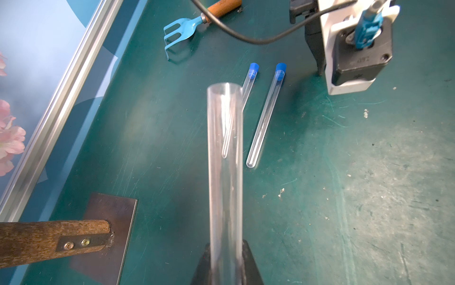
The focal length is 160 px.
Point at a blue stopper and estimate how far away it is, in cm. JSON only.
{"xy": [282, 65], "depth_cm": 24.5}
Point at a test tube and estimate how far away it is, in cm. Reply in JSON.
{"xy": [253, 154], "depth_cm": 23.4}
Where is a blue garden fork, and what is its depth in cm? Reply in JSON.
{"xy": [220, 11], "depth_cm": 32.7}
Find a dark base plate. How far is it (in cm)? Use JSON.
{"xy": [102, 264], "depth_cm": 28.4}
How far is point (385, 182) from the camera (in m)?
0.176
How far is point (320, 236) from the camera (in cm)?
18.5
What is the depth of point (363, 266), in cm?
16.6
